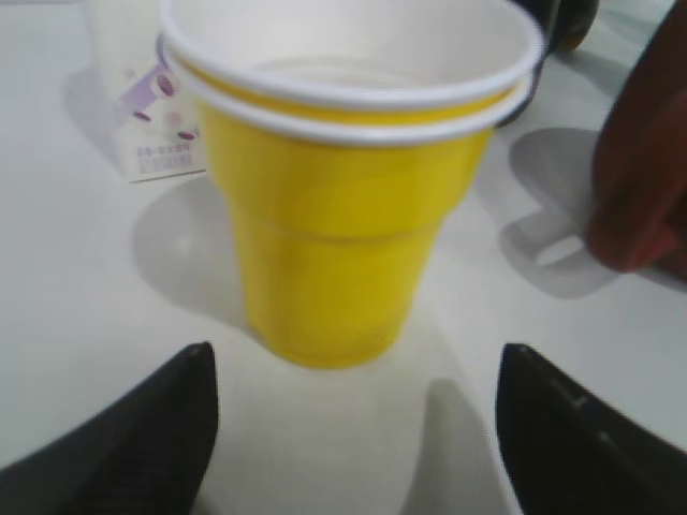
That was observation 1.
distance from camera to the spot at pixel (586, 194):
20.8 centimeters
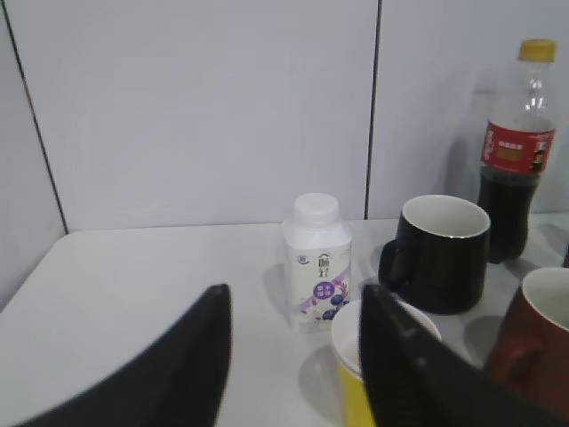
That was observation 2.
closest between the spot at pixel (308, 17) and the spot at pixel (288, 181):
the spot at pixel (308, 17)
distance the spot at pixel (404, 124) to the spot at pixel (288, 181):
17.2 centimeters
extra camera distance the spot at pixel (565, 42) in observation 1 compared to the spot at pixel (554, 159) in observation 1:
8.1 centimeters
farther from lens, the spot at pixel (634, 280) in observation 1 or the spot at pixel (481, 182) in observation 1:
the spot at pixel (481, 182) in observation 1
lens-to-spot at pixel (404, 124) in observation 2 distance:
57.8 centimeters
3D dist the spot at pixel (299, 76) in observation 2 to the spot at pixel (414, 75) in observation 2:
14.5 centimeters
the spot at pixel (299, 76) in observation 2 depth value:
54.5 centimeters
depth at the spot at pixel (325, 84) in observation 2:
55.0 centimeters
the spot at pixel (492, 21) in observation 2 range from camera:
52.8 centimeters
